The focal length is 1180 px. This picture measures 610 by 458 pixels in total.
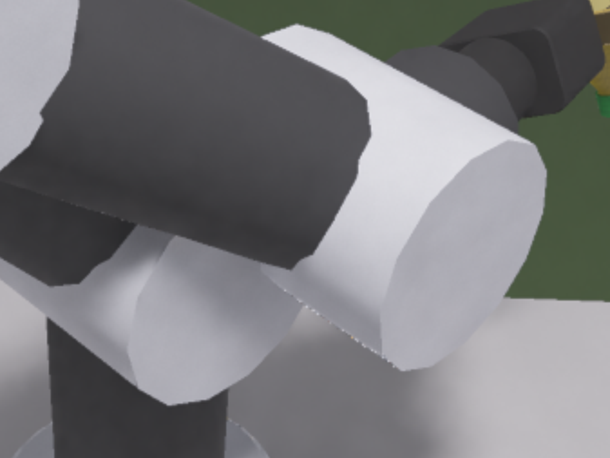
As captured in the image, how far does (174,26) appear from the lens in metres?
0.373

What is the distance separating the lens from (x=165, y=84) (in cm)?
36.5

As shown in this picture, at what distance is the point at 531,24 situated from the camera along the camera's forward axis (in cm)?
54.7

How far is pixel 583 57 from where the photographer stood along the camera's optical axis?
568 millimetres

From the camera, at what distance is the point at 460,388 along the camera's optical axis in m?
0.692

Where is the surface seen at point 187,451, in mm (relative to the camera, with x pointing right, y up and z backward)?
(-50, -95, -512)

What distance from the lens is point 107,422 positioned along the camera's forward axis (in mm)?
493

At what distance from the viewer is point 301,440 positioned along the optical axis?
647 millimetres

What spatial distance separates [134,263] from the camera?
16.42 inches

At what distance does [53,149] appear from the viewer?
14.00 inches
